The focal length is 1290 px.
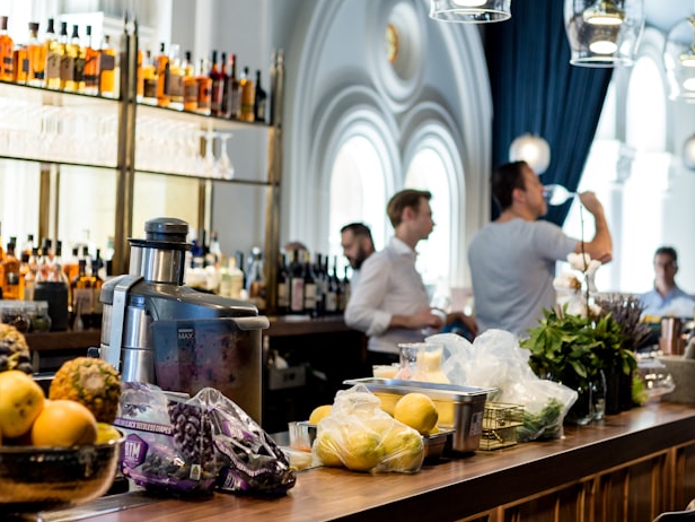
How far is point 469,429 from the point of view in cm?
300

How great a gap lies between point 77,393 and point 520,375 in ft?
4.97

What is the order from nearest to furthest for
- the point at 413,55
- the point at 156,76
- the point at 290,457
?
the point at 290,457 → the point at 156,76 → the point at 413,55

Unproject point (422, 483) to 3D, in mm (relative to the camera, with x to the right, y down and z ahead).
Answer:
(154, 454, 2638)

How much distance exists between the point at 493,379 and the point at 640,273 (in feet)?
37.9

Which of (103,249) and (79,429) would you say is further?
(103,249)

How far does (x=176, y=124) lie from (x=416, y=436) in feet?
12.0

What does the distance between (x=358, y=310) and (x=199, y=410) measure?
11.6 ft

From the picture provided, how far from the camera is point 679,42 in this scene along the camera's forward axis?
5698mm

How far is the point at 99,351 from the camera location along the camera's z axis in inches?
111

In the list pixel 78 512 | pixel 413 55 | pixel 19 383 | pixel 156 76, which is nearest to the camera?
pixel 19 383

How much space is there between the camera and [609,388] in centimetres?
394

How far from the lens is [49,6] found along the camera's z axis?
20.6 feet

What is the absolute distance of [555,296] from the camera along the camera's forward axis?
219 inches

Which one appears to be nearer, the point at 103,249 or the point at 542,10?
the point at 103,249

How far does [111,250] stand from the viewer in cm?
592

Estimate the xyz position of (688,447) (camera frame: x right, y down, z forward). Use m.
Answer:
(1.15, 0.63, 4.28)

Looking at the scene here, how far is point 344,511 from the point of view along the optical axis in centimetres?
233

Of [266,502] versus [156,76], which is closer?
[266,502]

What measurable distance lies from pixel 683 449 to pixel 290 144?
12.8 feet

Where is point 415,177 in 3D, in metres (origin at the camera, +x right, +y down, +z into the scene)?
(0.51, -0.62, 9.71)

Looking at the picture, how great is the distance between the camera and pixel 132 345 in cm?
272

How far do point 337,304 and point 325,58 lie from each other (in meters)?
1.71
